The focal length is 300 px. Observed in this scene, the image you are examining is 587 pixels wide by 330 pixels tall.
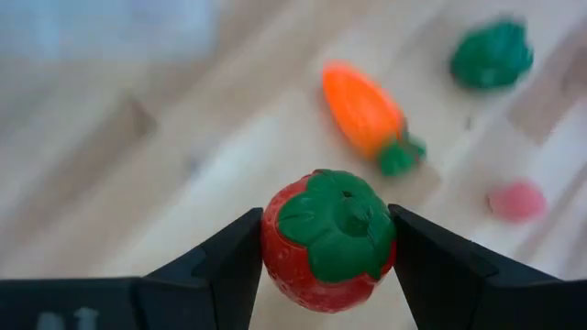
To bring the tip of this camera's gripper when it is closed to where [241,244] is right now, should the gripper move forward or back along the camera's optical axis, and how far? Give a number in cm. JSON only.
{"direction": "back", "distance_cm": 3.3}

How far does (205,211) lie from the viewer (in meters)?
0.202

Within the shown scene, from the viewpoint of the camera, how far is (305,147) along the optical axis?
0.214 meters

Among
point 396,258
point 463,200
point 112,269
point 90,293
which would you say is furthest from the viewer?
point 463,200

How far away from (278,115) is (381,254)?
14.9 cm

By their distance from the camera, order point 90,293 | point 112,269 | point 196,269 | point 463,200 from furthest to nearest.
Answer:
point 463,200 > point 112,269 > point 196,269 > point 90,293

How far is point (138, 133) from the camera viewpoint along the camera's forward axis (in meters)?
0.206

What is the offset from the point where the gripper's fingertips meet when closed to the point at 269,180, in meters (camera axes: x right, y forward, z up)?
(-0.029, 0.099, 0.011)

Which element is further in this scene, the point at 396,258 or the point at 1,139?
the point at 1,139

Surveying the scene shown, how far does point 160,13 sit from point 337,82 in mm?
143

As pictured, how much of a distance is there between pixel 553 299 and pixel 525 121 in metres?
0.239

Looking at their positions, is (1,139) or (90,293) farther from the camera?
(1,139)

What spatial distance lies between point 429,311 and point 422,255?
0.014 meters

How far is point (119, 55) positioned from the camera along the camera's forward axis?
213 millimetres

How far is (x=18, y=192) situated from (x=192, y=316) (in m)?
0.219

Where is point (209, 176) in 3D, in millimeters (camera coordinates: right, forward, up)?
(-60, 206, -6)

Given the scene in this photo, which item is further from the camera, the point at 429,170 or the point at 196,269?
the point at 429,170

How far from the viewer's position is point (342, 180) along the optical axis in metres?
0.096

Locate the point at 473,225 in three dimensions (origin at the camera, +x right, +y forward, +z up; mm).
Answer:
(129, 215, -41)

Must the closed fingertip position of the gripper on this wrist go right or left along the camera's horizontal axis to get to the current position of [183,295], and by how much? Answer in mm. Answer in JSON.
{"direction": "left", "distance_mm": 28}

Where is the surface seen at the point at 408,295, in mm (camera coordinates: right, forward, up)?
(34, 89, -38)

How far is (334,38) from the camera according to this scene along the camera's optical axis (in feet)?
0.744

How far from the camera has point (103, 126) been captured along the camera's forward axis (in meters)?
0.205

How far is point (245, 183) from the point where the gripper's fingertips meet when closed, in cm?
10.8

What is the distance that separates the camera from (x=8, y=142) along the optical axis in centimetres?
19.8

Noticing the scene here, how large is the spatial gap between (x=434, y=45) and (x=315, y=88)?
103 millimetres

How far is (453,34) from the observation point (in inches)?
9.25
